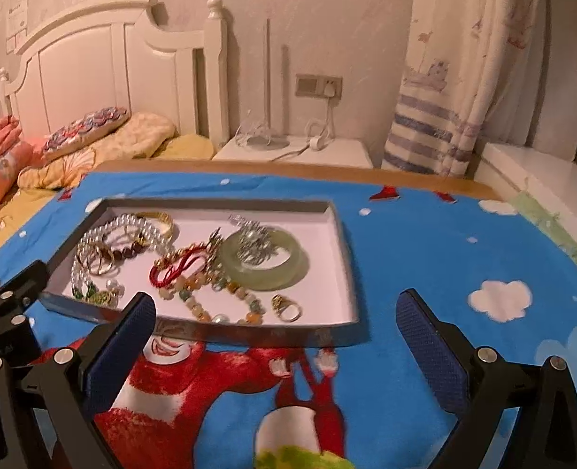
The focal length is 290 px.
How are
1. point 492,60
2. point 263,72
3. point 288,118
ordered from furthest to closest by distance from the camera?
1. point 288,118
2. point 263,72
3. point 492,60

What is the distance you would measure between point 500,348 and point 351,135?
1017 mm

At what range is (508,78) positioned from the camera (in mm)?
406

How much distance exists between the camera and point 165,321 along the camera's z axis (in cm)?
19.2

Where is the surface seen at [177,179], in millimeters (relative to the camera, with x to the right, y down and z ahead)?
(-174, -84, 423)

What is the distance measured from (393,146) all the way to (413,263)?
613 millimetres

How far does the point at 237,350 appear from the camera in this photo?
0.674 feet

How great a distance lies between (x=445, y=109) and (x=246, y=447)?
832mm

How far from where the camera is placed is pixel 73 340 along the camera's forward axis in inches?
7.40

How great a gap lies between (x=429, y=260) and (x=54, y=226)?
489 millimetres

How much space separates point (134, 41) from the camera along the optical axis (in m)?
0.856

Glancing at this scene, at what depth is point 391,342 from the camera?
21.3cm

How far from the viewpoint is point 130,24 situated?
2.662 ft

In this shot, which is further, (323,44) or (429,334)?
(323,44)

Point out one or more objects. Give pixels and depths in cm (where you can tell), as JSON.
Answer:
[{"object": "shallow grey box lid", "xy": [333, 276], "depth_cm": 27.0}, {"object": "red cord bracelet", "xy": [176, 268]}, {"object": "green jade bangle", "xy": [270, 270]}, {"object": "blue blanket", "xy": [439, 242], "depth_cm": 31.8}, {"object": "pearl necklace", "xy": [87, 251]}, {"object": "beaded strand", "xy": [200, 303]}]

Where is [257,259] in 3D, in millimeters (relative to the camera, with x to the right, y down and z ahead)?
(-31, 25, 282)

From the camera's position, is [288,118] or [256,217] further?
[288,118]

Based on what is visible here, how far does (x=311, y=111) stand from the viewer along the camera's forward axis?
3.416 ft
